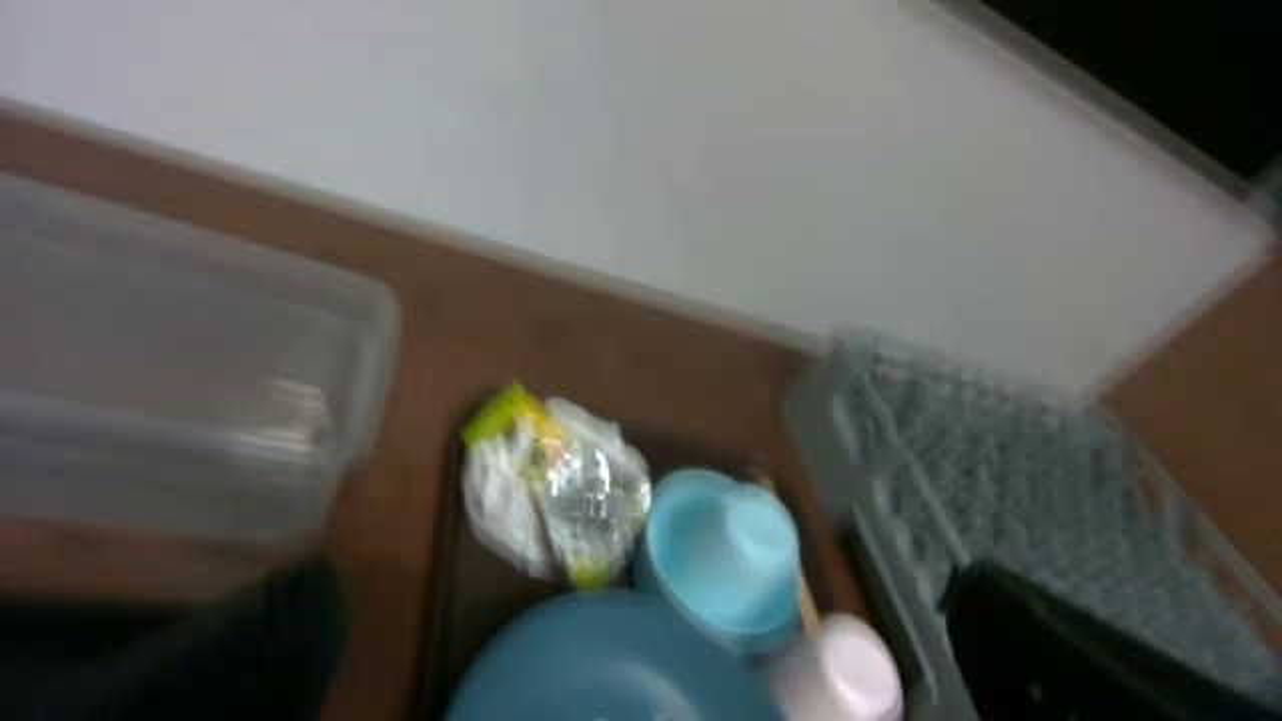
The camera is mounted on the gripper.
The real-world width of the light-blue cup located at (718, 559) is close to 10.5 centimetres.
